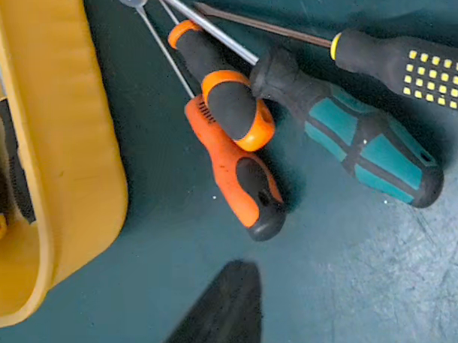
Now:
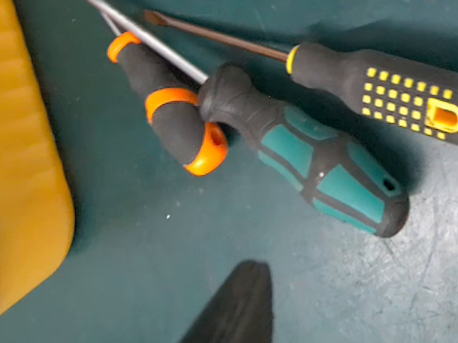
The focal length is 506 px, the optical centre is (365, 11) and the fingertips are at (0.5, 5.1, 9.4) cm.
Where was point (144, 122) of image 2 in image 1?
[199, 102]
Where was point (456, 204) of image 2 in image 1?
out of view
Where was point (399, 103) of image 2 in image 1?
[439, 82]
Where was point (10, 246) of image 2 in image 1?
[75, 216]
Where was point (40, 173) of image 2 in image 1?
[102, 152]
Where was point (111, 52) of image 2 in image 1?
[171, 39]
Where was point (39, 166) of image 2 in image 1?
[100, 146]
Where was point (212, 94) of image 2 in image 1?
[264, 72]
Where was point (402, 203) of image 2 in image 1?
[437, 177]
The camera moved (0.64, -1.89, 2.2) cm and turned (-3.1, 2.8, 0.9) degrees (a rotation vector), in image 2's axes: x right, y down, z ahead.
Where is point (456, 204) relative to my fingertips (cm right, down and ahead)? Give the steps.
In image 1: out of view, so can't triangulate
Estimated depth ≈ 23.2 cm
Right of the camera ≈ 4.2 cm
Down from the camera ≈ 8.3 cm
From the fingertips = (right, down, depth) − fingertips = (4.2, 8.3, 23.2) − (0.5, 5.1, 9.4) = (3.7, 3.2, 13.8) cm
If I closed now, would that point be between the fingertips? no
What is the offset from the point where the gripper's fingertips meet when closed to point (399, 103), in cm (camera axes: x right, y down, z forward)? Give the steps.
In image 1: (439, 82)
Lens distortion: small
Corrected for the turn = (439, 82) rotated by (3.1, -2.8, -0.9) degrees = (414, 53)
Disparity in y = 53 − 103 = -50 px
Pixels from centre = 53 − 11 = 42 px
Depth = (focal length × move down − pixels from centre × move ahead) / disparity = (506 × (-1.89) − 42 × 2.2) / (-50) = (-956.34 − 92.4) / (-50) = -1048.74 / (-50) = 21.0 cm
Right of the camera ≈ 1.4 cm
Down from the camera ≈ 3.6 cm
From the fingertips = (right, down, depth) − fingertips = (1.4, 3.6, 21.0) − (0.5, 5.1, 9.4) = (0.9, -1.5, 11.6) cm
If I closed now, would that point be between the fingertips? no
